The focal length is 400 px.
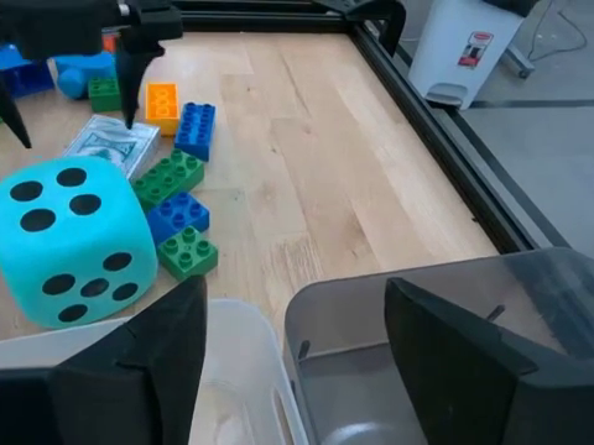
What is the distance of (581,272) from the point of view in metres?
0.251

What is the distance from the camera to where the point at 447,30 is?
1839 millimetres

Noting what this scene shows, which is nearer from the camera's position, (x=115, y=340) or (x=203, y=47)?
(x=115, y=340)

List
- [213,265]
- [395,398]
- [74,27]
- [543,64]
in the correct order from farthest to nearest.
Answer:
[543,64], [213,265], [395,398], [74,27]

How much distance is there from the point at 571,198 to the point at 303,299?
2.006 meters

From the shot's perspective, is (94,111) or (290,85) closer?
(94,111)

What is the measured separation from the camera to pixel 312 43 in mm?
562

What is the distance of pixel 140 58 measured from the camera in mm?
295

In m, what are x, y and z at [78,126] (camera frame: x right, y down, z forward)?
(-0.216, -0.095, 0.375)

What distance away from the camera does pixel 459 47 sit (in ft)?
6.141

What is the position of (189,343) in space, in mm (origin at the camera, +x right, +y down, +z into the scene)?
(-23, 25, 82)

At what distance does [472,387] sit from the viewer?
2.83 inches

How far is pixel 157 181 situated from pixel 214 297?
0.346 ft

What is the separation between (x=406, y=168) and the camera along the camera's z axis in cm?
41.0

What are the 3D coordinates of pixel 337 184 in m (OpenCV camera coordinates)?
(0.036, -0.035, 0.379)

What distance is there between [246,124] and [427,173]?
0.625 feet

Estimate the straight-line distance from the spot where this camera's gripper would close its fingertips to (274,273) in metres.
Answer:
0.194

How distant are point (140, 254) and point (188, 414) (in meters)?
0.162

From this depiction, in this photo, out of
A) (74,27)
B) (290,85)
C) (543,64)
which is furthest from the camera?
(543,64)

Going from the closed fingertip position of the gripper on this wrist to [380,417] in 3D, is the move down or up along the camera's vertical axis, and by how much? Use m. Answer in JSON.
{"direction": "down", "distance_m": 0.100}

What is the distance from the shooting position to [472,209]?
14.97 inches

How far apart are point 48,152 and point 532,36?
11.157 feet

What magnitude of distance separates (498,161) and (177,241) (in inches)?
76.66

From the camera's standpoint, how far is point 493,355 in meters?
0.067

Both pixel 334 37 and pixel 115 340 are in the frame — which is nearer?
pixel 115 340

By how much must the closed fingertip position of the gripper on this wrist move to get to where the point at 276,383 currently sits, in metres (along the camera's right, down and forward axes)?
(-0.010, 0.056, 0.075)

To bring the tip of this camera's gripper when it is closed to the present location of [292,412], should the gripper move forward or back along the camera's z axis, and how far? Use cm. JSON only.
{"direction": "forward", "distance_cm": 5.3}
